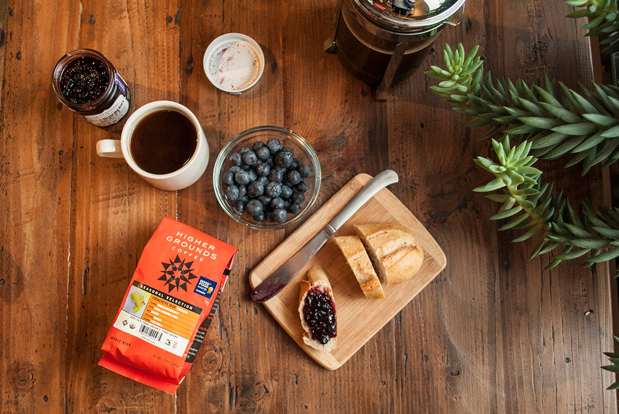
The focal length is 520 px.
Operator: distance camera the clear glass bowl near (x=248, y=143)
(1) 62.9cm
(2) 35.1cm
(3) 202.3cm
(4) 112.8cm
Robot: (1) 62.9cm
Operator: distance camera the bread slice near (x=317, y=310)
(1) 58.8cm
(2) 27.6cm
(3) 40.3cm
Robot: (1) 58.8cm
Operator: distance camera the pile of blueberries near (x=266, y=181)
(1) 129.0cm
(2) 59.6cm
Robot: (2) 59.6cm
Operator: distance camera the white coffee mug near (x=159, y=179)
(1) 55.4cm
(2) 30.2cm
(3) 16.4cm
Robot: (1) 55.4cm
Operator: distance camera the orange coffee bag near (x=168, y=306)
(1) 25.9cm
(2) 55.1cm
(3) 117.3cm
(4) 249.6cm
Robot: (2) 55.1cm
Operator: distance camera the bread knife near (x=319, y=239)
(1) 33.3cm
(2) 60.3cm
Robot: (2) 60.3cm
